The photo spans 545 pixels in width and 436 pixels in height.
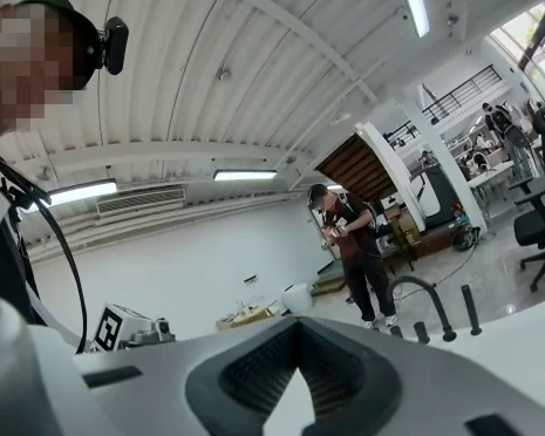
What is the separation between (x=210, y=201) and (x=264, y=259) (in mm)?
1581

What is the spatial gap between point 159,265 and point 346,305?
9.634 feet

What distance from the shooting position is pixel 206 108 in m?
1.687

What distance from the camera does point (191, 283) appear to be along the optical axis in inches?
104.24

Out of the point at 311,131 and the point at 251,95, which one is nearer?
the point at 251,95

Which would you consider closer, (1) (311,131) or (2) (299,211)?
(1) (311,131)

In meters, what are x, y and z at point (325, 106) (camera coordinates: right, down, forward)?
(0.741, -1.691, 2.316)

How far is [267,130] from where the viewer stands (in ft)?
7.956

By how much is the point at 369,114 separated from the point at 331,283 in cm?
330.6

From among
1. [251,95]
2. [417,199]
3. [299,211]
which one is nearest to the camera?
[251,95]

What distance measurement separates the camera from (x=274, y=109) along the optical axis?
2089mm

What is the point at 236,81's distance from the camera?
59.80 inches

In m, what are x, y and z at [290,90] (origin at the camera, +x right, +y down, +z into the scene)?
(0.170, -1.535, 1.868)

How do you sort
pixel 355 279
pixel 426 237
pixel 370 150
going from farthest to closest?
1. pixel 370 150
2. pixel 426 237
3. pixel 355 279

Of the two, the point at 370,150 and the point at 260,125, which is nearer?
the point at 260,125

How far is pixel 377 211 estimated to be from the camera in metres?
3.385

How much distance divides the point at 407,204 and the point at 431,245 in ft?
2.648

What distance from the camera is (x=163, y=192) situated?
2.313 meters

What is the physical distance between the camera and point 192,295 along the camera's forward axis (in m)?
2.566

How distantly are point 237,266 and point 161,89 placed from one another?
280.2cm

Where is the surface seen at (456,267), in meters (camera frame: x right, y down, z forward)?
(2.093, 0.560, 1.322)

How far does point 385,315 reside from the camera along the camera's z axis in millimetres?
1351

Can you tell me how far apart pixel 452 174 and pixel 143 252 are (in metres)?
4.766
